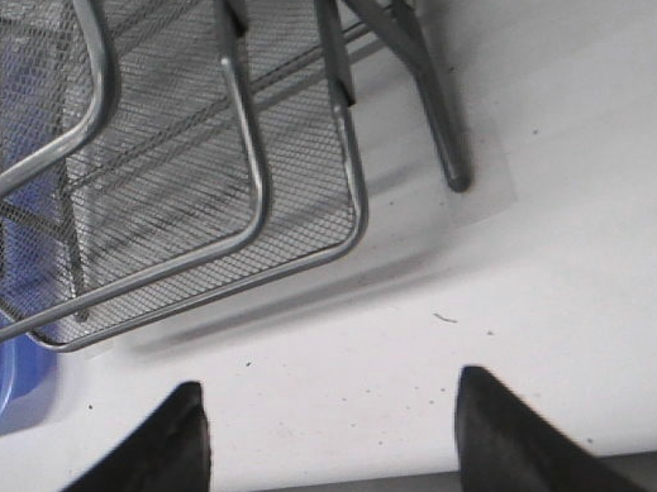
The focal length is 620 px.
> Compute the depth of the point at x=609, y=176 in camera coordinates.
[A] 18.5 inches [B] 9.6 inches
[B] 9.6 inches
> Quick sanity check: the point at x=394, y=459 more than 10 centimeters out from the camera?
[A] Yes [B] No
[A] Yes
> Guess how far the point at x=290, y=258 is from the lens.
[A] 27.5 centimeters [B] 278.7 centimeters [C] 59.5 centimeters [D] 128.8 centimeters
[A] 27.5 centimeters
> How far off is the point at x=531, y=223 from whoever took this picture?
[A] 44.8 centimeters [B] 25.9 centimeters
[B] 25.9 centimeters
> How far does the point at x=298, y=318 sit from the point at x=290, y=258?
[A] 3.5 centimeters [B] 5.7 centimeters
[B] 5.7 centimeters
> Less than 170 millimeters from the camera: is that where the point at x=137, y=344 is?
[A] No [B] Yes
[A] No
